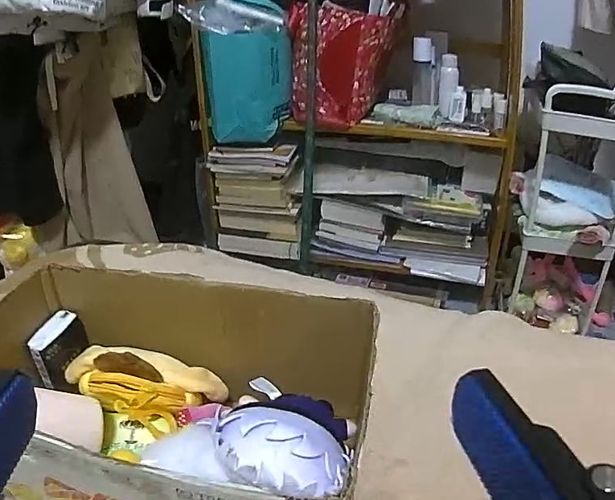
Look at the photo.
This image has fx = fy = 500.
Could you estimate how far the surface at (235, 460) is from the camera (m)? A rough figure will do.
0.21 meters
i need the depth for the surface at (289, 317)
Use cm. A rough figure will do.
31 centimeters
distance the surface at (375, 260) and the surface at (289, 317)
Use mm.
831 millimeters
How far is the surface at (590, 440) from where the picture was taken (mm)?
323 millimeters
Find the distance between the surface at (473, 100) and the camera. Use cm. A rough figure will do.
101 centimeters
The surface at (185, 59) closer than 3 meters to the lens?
yes
